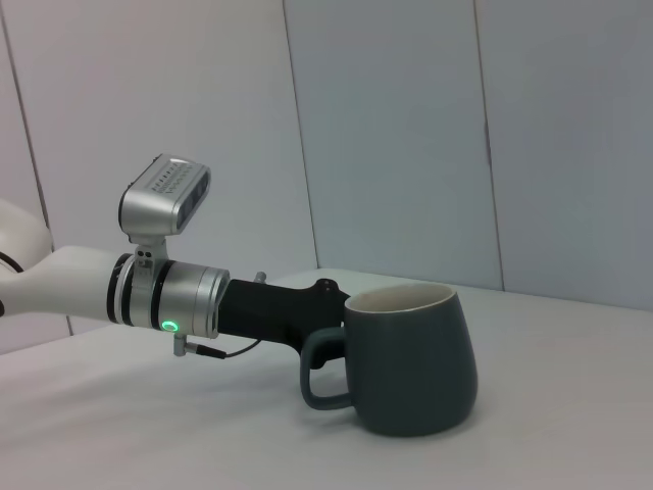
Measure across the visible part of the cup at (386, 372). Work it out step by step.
Physical size ~ 11.2 cm
Opposite edges: (375, 290), (396, 435)
Size in pixels = sqrt((396 - 375)**2 + (435 - 290)**2) = 147 px
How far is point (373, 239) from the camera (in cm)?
92.7
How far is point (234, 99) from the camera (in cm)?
94.5
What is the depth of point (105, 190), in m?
0.850
